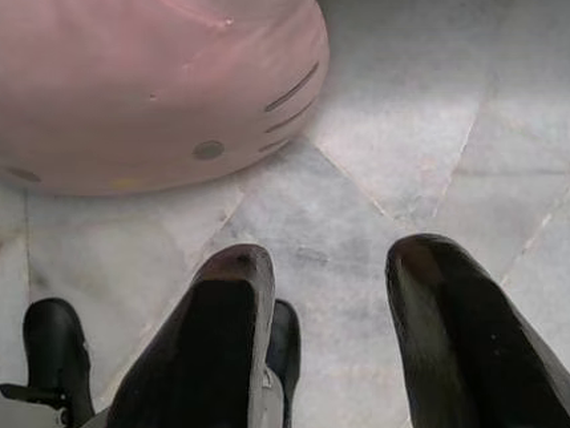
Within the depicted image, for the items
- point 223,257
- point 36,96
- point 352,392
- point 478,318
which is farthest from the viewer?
point 352,392

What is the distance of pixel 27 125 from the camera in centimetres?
45.3

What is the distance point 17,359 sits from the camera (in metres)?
0.672

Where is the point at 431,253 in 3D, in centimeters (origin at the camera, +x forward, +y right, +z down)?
(8.9, 2.4, 0.6)

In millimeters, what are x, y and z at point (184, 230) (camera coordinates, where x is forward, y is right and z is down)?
(665, -125, 20)

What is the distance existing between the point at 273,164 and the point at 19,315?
0.368 meters

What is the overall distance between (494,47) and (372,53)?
0.152 metres

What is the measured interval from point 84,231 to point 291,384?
315 mm

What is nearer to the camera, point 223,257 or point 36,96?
point 223,257

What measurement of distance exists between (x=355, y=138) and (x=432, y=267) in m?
0.592

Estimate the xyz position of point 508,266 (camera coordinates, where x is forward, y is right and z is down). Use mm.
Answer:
(647, 268, 63)

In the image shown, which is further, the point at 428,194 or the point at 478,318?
the point at 428,194

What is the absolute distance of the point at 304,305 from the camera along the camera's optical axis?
25.71 inches

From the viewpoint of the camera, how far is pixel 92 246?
2.201 ft

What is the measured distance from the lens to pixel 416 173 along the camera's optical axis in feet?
2.157

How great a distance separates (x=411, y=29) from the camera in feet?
2.200

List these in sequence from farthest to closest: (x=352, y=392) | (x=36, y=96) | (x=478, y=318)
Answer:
(x=352, y=392)
(x=36, y=96)
(x=478, y=318)

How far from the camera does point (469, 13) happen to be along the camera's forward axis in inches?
26.37

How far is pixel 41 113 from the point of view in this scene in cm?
44.1

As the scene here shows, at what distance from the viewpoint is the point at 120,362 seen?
0.665m

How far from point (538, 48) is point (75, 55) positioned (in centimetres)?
54.5

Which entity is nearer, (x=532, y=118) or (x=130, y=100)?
(x=130, y=100)

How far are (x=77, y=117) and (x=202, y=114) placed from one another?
4.10 inches
